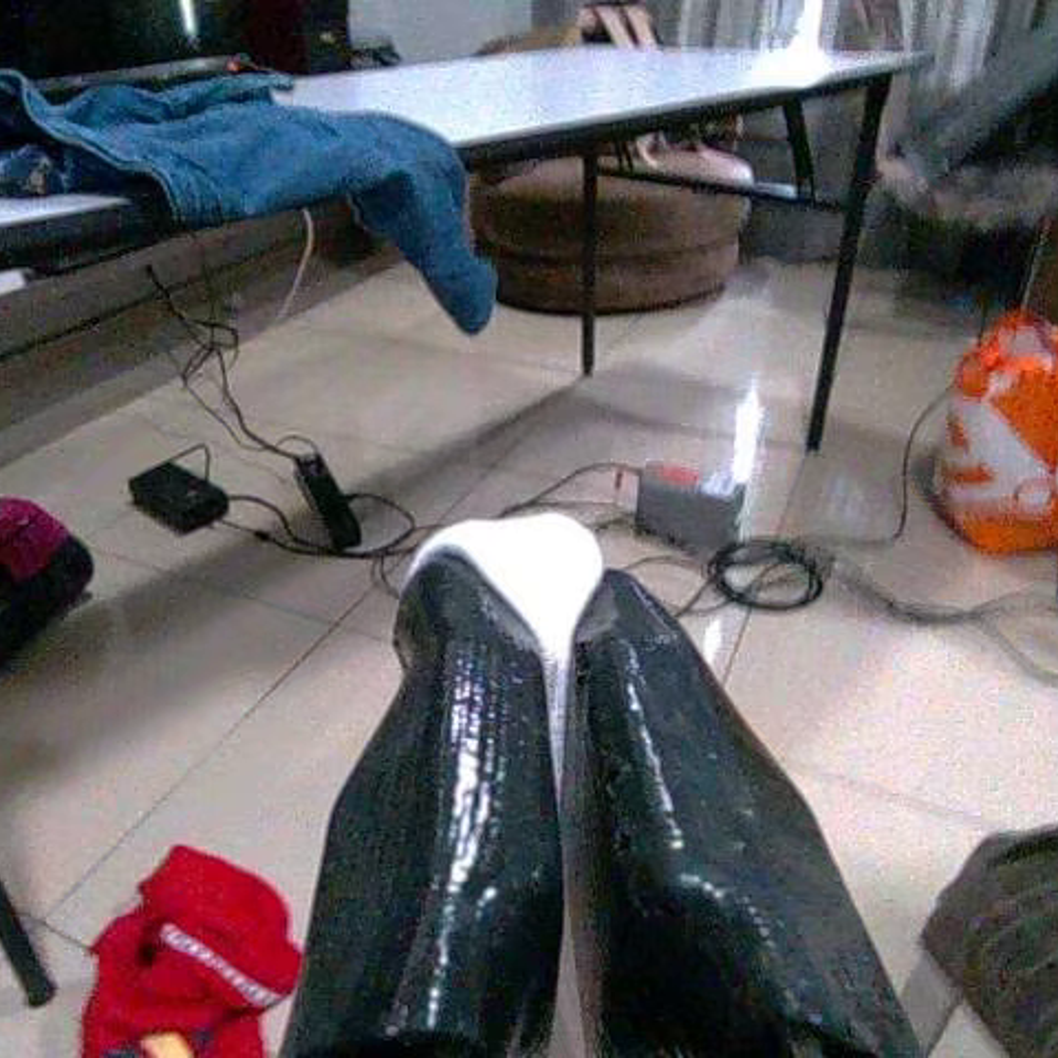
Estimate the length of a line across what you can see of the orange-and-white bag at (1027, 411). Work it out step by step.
True size ≈ 34.3 cm
Endpoints: (1002, 554), (1044, 320)
Size in the image = √((1044 − 1002)² + (554 − 320)²) = 238 px
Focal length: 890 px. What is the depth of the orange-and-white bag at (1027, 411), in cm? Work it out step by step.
Depth = focal length × true size / size in the image = 890 × 34.3 / 238 = 128.3 cm
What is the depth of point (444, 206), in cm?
70.2
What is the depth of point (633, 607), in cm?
8.6
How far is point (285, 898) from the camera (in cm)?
88.0
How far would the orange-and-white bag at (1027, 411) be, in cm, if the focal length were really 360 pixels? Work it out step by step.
Depth = focal length × true size / size in the image = 360 × 34.3 / 238 = 51.9 cm
